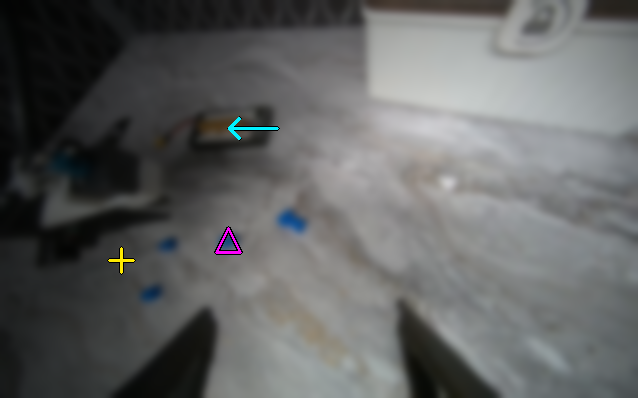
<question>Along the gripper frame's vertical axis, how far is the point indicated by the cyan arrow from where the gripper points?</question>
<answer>Up 1.1 centimetres.</answer>
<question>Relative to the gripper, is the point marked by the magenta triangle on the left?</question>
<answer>Yes.</answer>
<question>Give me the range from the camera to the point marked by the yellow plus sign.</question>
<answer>~34.1 centimetres.</answer>
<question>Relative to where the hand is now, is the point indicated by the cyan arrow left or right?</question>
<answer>Left.</answer>
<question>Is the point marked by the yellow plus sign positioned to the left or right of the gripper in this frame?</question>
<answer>Left.</answer>
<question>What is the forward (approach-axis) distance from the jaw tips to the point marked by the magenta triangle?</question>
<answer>~18.5 centimetres.</answer>
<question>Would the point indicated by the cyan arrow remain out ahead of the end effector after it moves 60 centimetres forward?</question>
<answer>No.</answer>
